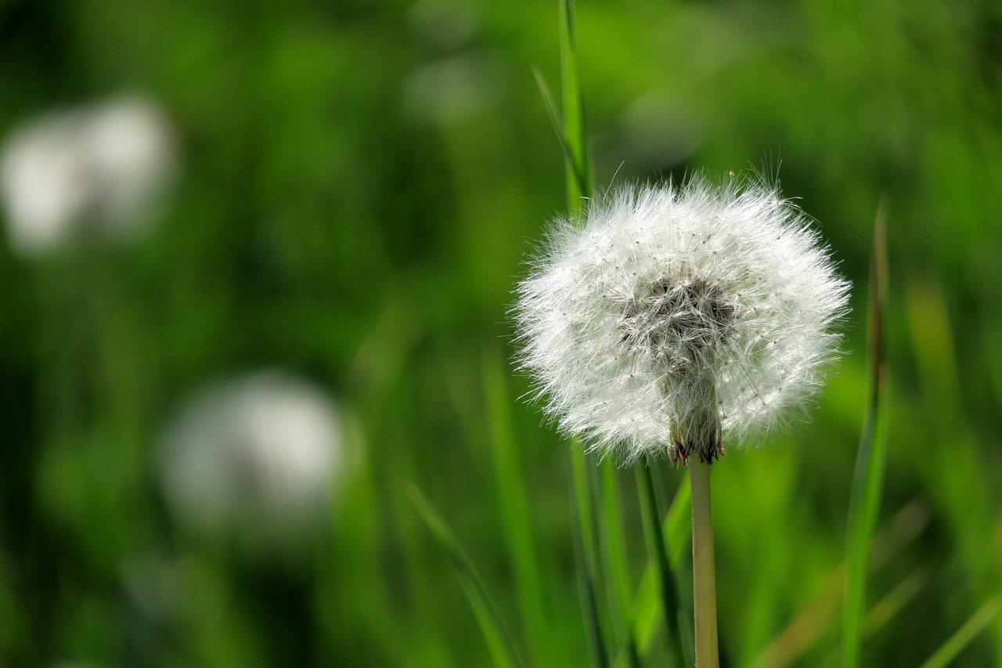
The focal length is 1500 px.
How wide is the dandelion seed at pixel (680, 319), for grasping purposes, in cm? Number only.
4.1
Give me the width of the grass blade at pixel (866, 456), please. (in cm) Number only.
0.3
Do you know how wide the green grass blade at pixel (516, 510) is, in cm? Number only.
0.4
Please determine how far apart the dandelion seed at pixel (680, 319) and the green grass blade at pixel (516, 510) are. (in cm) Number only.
7.2
